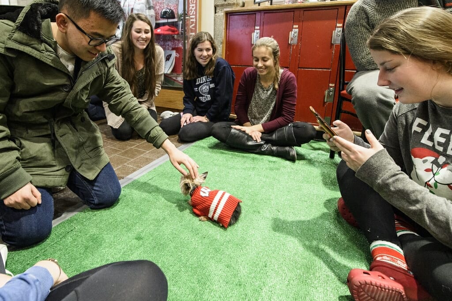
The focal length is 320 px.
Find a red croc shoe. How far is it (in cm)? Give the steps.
Position in the image: (402, 280)
Opposite edges: (374, 260), (432, 299)
Size in pixels = √((432 - 374)² + (299 - 260)²) = 70 px
Actual size ≈ 17.3 cm
Distance from the camera = focal length · actual size / size in pixels = 320 · 17.3 / 70 = 79.1 cm
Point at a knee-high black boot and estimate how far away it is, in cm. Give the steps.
Position in the image: (259, 146)
Opposite edges: (227, 137), (296, 156)
Size in pixels = √((296 - 227)² + (156 - 137)²) = 72 px
Actual size ≈ 40.7 cm
Distance from the camera = focal length · actual size / size in pixels = 320 · 40.7 / 72 = 180.9 cm
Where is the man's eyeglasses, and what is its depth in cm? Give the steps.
Position in the image: (93, 39)
Opposite edges: (60, 12), (110, 44)
Size in pixels = √((110 - 60)² + (44 - 12)²) = 59 px
Actual size ≈ 17.8 cm
Distance from the camera = focal length · actual size / size in pixels = 320 · 17.8 / 59 = 96.5 cm
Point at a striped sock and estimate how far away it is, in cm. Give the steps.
Position in the image: (388, 253)
Opposite edges: (370, 244), (408, 266)
Size in pixels = √((408 - 370)² + (266 - 244)²) = 44 px
Actual size ≈ 11.6 cm
Distance from the camera = focal length · actual size / size in pixels = 320 · 11.6 / 44 = 84.4 cm
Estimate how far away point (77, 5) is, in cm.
92.5
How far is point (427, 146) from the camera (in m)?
0.861
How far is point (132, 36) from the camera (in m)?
2.081
